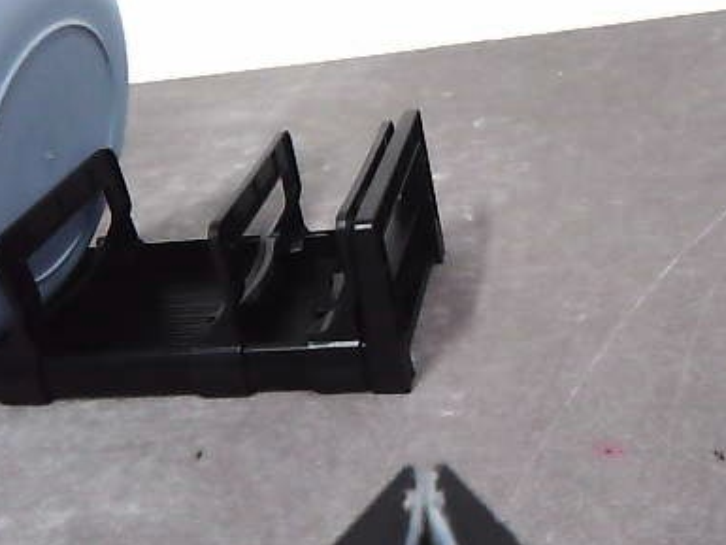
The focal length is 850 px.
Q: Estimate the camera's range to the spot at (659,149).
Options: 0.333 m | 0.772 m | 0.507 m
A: 0.507 m
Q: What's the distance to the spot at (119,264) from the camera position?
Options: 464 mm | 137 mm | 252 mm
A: 464 mm
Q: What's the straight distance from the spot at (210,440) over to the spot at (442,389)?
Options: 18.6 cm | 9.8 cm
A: 9.8 cm
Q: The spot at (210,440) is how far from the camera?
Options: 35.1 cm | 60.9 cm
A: 35.1 cm
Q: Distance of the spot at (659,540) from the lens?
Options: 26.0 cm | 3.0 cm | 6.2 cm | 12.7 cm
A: 26.0 cm
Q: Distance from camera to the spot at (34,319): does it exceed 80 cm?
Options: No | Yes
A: No
